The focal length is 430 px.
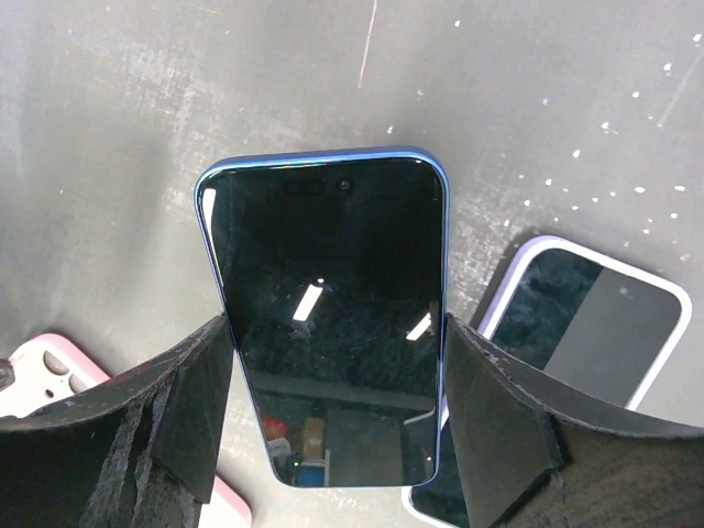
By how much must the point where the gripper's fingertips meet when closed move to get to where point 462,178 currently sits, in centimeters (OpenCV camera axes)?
(5.1, -5.8, 3.5)

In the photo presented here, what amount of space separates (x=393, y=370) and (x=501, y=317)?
2.41 inches

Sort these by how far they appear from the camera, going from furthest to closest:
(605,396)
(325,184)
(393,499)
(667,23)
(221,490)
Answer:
(393,499) → (605,396) → (667,23) → (325,184) → (221,490)

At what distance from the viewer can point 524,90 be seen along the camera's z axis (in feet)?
0.569

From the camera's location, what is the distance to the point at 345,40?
0.572ft

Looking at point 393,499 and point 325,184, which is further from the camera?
point 393,499

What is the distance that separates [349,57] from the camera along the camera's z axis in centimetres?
17.6

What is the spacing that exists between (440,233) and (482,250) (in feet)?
0.236

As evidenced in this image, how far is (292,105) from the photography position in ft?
0.598

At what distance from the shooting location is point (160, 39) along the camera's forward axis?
0.180 m

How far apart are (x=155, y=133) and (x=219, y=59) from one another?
4.3 cm

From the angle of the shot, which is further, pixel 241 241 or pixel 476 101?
pixel 476 101

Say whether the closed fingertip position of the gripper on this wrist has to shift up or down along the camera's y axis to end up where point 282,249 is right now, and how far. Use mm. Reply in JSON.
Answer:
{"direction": "up", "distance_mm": 26}

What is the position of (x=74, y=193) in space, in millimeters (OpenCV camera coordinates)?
(-130, -35, 199)

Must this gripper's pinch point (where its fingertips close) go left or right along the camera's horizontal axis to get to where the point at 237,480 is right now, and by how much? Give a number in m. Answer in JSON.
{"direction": "left", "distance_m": 0.019}

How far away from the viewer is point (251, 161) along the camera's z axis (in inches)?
4.72

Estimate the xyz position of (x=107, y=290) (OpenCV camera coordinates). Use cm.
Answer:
(-12.0, 1.1, 21.0)

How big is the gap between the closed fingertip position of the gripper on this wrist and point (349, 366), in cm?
1.5

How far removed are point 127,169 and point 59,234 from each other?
49mm

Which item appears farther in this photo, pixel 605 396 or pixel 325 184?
pixel 605 396

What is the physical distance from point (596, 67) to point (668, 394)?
150 millimetres

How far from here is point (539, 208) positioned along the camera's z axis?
0.604 feet

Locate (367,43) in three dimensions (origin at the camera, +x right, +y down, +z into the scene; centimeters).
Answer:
(0.7, -9.1, 17.4)

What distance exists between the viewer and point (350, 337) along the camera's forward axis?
145 mm

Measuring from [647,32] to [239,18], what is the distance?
162 millimetres

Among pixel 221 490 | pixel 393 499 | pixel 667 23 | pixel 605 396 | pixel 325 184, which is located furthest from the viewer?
pixel 393 499

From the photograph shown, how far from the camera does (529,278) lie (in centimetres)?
18.0
